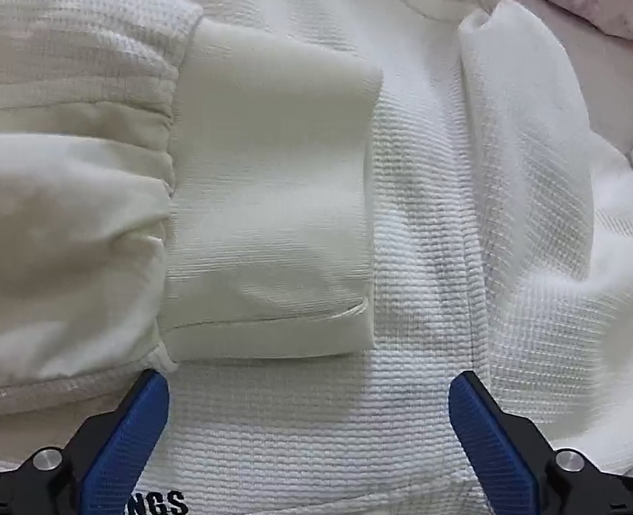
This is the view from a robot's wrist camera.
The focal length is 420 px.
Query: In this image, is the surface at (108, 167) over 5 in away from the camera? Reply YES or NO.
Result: NO.
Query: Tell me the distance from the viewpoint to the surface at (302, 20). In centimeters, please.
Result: 12.2
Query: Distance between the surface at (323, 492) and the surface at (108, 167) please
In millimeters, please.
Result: 109
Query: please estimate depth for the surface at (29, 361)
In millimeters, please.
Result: 91
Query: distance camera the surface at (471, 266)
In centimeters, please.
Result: 12.3
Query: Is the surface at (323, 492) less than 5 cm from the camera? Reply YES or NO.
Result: NO.
